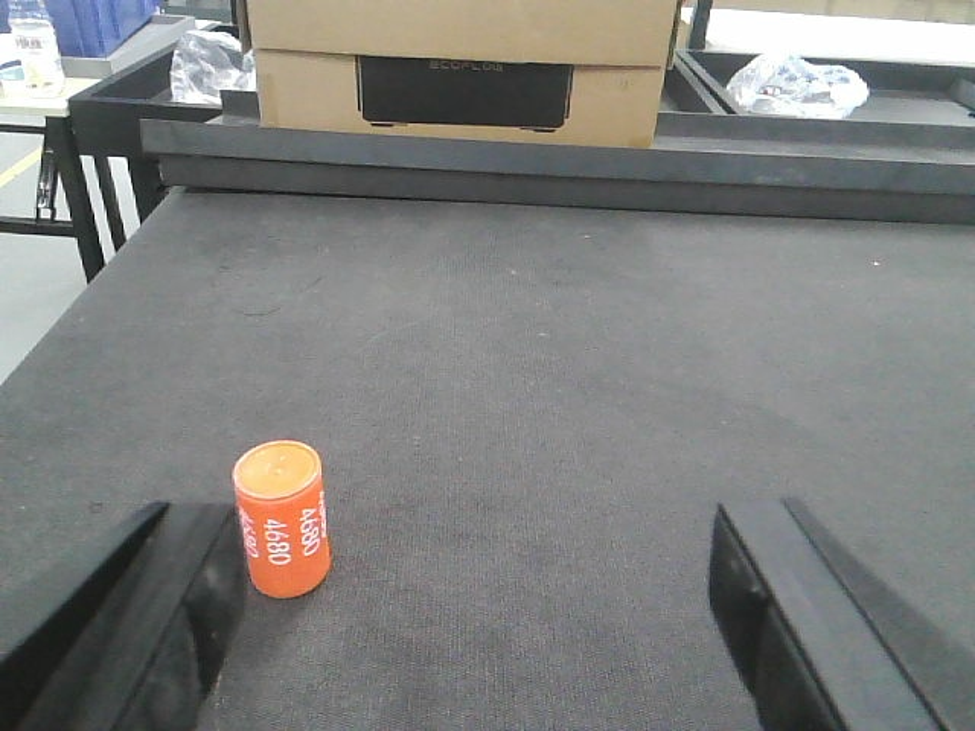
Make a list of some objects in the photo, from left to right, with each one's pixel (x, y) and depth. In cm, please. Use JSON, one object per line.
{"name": "clear plastic bottle", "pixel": [32, 31], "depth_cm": 119.4}
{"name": "clear plastic bag", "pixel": [204, 63], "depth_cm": 130.6}
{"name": "orange cylinder", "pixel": [279, 485], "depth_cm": 38.0}
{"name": "brown cardboard box", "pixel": [564, 72], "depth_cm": 83.6}
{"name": "clear plastic bag", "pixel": [770, 84], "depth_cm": 151.2}

